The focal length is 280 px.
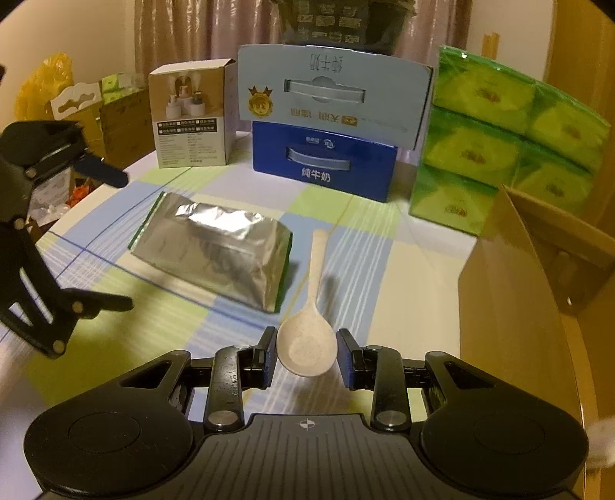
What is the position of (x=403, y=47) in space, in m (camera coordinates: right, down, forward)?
(0.417, -0.945, 0.923)

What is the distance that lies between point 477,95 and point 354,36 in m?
0.171

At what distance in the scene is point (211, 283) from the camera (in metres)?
0.259

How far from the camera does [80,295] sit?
0.130m

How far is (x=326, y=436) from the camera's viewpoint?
53 mm

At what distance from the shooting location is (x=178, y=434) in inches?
1.88

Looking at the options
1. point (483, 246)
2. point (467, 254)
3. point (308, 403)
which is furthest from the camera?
point (467, 254)

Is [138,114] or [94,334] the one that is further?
[138,114]

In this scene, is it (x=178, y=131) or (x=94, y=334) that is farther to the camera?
(x=178, y=131)

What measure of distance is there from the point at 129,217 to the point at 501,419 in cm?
43.0

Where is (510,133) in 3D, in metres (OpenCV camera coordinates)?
(0.251, -0.163, 0.260)

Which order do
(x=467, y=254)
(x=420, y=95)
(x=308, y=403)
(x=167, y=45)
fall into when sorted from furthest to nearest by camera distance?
(x=167, y=45) > (x=467, y=254) > (x=420, y=95) > (x=308, y=403)

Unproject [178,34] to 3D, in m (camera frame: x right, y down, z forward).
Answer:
(-0.694, -1.251, 1.056)

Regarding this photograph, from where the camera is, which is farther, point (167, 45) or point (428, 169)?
point (167, 45)

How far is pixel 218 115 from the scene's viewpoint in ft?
1.310

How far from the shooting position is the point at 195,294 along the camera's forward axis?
26.4 cm

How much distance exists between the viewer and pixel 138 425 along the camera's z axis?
0.156 feet

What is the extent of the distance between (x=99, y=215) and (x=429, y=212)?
48.4 centimetres

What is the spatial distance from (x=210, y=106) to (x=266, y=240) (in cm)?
28.7

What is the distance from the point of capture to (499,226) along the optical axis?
0.205 metres

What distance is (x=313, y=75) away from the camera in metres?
0.321

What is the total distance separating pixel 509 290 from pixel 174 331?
26.9 cm

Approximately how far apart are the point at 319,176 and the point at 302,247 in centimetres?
15.0
